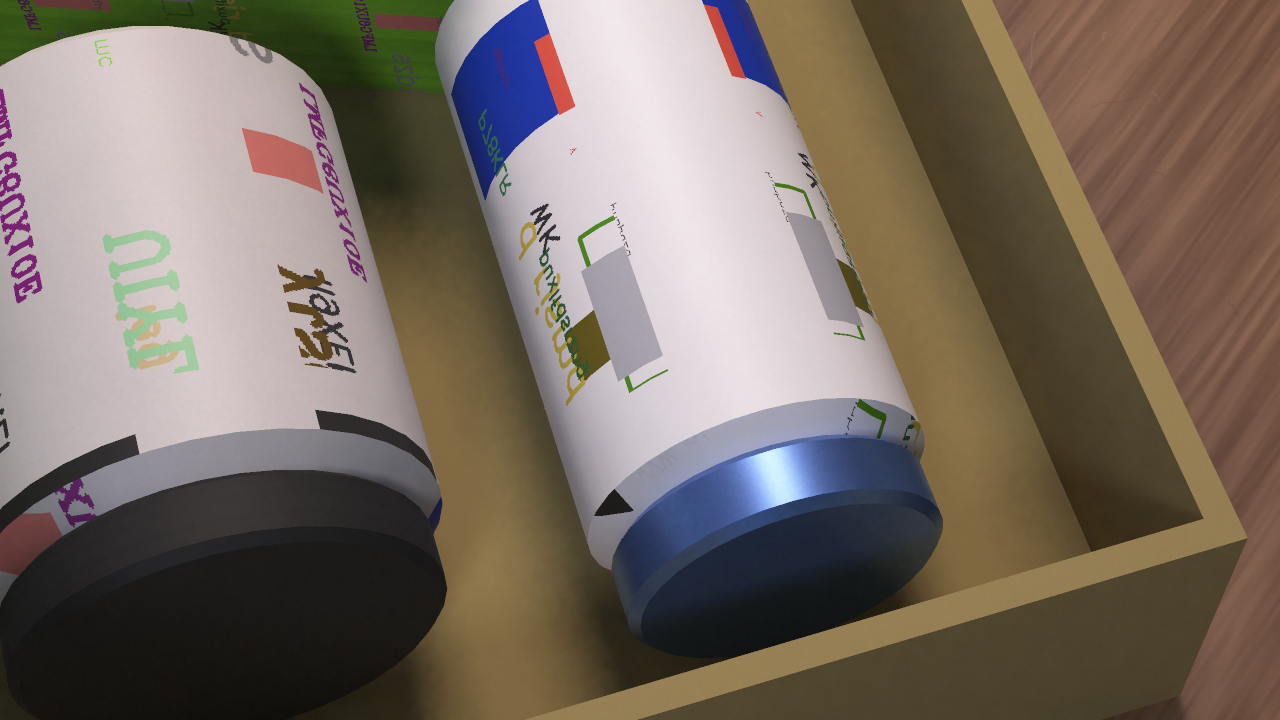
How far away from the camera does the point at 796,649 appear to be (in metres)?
0.401

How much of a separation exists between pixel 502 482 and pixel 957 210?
4.61 inches

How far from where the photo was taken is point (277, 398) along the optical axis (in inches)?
16.37

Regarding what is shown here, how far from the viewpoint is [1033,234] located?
46.4 cm

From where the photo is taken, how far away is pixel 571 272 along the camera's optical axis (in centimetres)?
45.5

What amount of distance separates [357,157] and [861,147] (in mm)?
117

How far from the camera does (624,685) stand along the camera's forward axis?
1.562 ft

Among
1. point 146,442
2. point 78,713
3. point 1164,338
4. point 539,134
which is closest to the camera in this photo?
point 146,442

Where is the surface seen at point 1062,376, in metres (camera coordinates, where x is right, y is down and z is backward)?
(0.085, 0.003, -0.472)

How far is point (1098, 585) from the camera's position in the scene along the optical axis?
1.333ft

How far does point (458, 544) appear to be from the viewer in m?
0.493

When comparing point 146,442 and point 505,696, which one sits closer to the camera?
point 146,442

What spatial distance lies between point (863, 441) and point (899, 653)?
0.045 m

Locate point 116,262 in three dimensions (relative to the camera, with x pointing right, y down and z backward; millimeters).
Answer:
(-95, -18, -425)

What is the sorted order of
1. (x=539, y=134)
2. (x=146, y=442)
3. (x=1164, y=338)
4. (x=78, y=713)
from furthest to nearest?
1. (x=1164, y=338)
2. (x=539, y=134)
3. (x=78, y=713)
4. (x=146, y=442)

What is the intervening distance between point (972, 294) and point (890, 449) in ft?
0.299

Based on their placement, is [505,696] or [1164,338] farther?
[1164,338]

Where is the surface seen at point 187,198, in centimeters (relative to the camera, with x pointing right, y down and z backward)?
(-8.4, -3.0, -43.4)

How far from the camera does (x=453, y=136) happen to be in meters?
0.545

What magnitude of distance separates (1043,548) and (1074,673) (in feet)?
0.162

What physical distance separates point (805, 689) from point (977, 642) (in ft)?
0.105

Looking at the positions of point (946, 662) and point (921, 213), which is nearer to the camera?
point (946, 662)

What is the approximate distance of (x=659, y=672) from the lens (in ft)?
1.566
